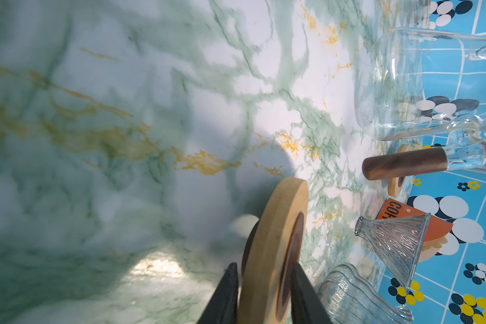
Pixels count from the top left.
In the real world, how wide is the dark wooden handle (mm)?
21 mm

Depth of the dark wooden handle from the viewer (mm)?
172 mm

